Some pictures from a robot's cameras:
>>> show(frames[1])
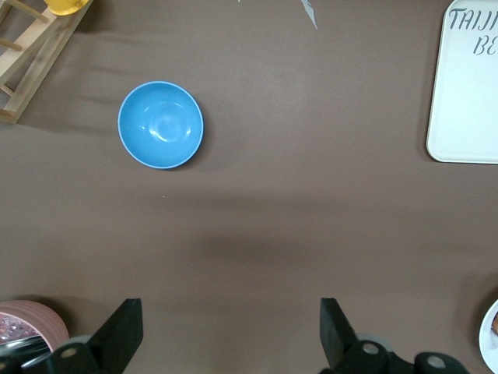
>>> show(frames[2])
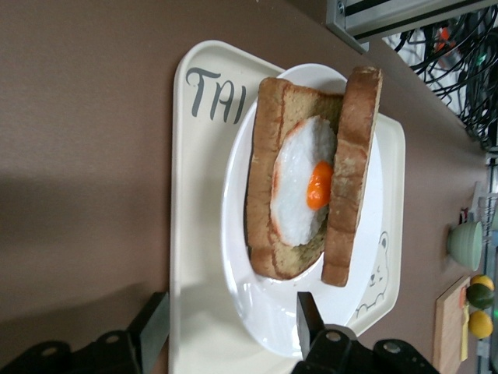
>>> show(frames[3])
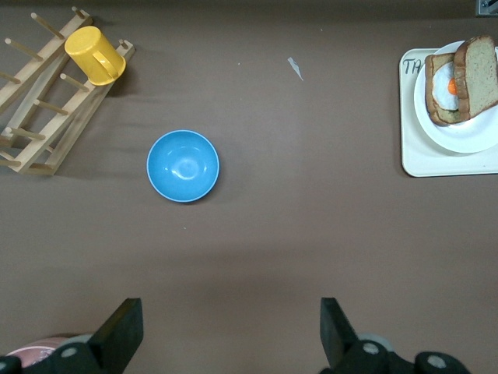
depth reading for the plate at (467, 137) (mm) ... 638
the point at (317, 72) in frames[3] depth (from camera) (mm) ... 621
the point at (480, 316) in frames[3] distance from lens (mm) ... 650
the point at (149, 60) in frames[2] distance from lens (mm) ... 166
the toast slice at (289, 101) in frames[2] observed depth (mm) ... 173
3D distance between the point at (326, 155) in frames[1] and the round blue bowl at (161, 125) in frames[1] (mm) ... 289
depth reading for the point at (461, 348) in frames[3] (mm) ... 651
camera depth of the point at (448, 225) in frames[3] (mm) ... 643
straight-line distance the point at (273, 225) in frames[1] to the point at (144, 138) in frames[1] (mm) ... 269
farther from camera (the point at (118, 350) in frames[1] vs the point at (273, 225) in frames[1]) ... point at (273, 225) in frames[1]
